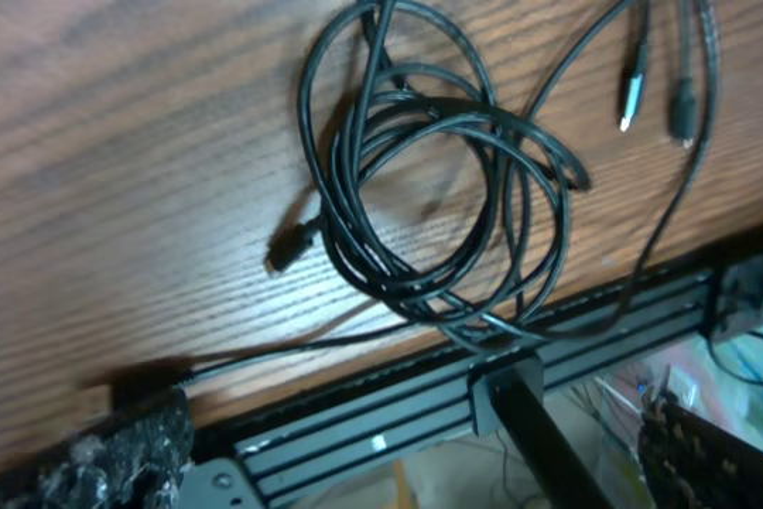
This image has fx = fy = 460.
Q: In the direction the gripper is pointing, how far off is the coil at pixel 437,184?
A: It's 143 millimeters.
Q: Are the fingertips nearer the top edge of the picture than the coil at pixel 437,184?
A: No.
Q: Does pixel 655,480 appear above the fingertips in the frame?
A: No.
